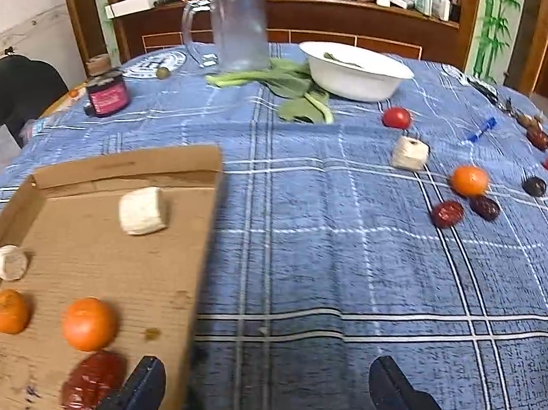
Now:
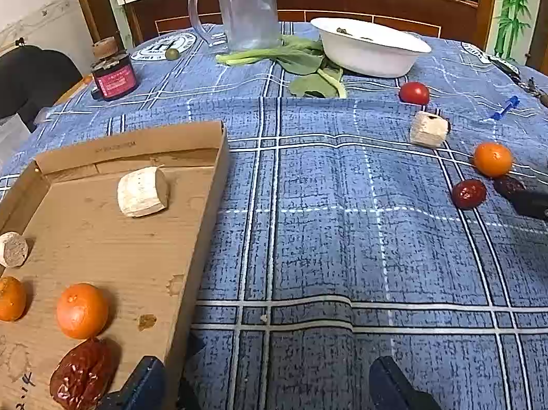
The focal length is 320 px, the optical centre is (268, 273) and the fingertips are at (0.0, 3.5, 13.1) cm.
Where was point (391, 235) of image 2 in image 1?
[376, 254]
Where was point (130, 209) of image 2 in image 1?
[132, 228]
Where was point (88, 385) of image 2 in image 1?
[100, 395]
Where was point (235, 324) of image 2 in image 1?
[236, 335]
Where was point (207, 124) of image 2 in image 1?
[205, 147]
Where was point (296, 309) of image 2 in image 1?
[292, 321]
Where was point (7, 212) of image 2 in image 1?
[5, 224]
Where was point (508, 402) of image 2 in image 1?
[487, 400]
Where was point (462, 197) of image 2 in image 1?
[440, 217]
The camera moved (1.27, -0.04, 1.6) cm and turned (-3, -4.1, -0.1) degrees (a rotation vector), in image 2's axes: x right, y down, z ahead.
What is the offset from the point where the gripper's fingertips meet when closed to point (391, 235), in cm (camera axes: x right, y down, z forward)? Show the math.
Same point in image 1: (376, 254)
Lens distortion: too large to triangulate
Depth by eye ≈ 19.2 cm
Right of the camera ≈ 7.9 cm
Down from the camera ≈ -2.4 cm
From the fingertips = (right, down, depth) − fingertips = (7.9, -2.4, 19.2) − (0.0, 3.5, 13.1) = (7.9, -5.9, 6.1) cm
Between the fingers? no
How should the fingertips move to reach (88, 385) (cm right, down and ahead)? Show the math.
Same point in image 1: (100, 395)
Lens distortion: noticeable, but triangulation still works here
Corrected for the turn = (100, 395) rotated by (3, 4.1, 0.1) degrees = (131, 372)
Disparity in x = 131 − 88 = 43 px
Pixels from centre = 131 − 268 = -137 px
Depth = (focal length × move right − pixels from centre × move ahead) / disparity = (320 × 1.27 − (-137) × 1.6) / 43 = (406.4 − (-219.2)) / 43 = 625.6 / 43 = 14.5 cm
Right of the camera ≈ -9.7 cm
Down from the camera ≈ 6.1 cm
From the fingertips = (right, down, depth) − fingertips = (-9.7, 6.1, 14.5) − (0.0, 3.5, 13.1) = (-9.7, 2.6, 1.4) cm
Between the fingers? no
